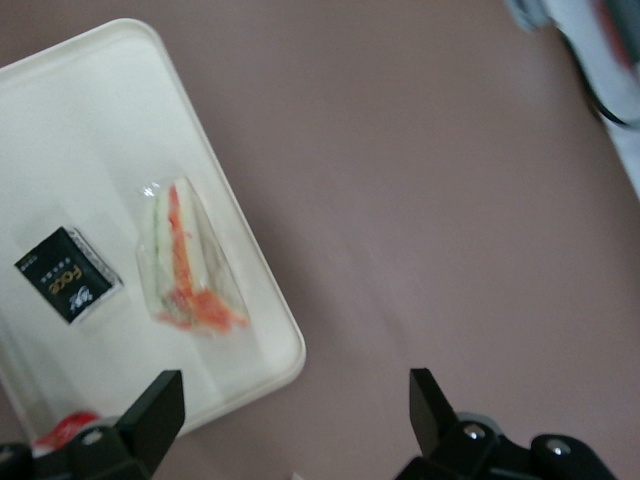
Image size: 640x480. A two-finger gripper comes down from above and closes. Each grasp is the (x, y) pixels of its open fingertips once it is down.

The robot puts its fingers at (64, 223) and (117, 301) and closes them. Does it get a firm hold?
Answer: Yes

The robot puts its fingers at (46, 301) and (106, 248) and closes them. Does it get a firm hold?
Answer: Yes

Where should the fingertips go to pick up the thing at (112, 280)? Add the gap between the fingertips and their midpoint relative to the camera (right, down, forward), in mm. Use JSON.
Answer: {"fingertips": [[51, 314], [120, 255]], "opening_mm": 85, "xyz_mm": [-226, 42, 362]}

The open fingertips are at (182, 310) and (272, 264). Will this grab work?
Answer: No

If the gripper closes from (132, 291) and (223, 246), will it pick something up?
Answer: Yes

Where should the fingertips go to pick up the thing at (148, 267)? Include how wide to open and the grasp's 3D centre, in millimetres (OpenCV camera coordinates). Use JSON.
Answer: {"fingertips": [[131, 278], [223, 245]], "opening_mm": 86, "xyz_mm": [-129, 19, 339]}

